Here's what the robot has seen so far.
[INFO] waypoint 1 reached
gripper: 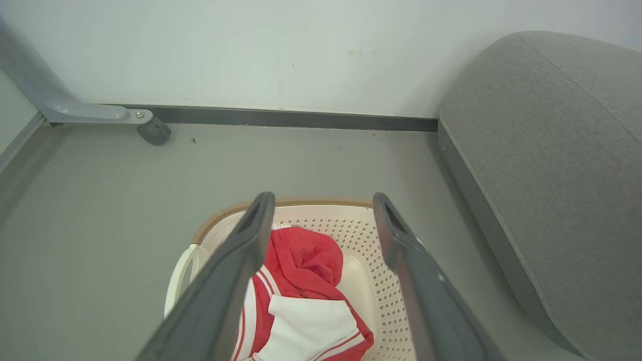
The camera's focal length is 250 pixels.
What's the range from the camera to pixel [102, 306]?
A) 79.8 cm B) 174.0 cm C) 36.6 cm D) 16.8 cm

C)

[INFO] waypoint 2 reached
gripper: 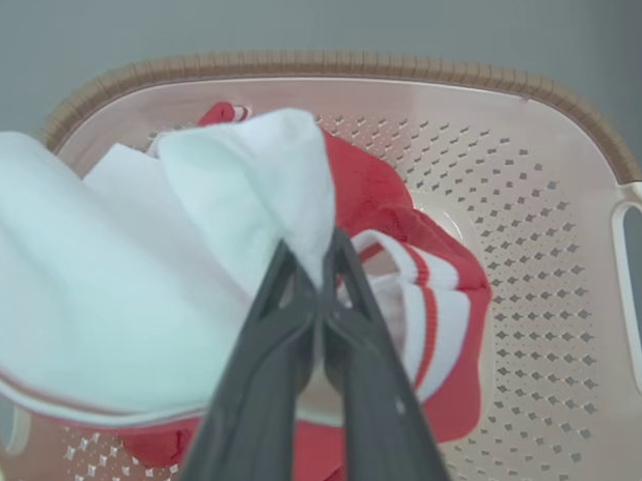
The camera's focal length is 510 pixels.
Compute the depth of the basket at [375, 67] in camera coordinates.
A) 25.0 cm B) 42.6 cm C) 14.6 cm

A)

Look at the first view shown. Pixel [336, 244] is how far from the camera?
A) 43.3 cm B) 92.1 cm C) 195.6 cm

A)

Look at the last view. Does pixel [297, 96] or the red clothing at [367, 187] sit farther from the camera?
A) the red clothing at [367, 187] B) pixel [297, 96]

A)

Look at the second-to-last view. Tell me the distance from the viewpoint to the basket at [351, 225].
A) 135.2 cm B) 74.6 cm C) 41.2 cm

C)

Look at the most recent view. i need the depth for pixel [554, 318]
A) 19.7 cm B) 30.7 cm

B)

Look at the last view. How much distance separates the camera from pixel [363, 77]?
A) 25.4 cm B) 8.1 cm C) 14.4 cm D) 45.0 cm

A)

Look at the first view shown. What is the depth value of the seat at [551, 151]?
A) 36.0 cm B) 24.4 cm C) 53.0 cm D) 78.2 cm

A)

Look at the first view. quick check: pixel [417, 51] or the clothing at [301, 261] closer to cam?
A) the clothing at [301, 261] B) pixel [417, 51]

A)

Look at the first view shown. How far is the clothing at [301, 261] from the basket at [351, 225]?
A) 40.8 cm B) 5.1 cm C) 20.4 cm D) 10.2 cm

D)

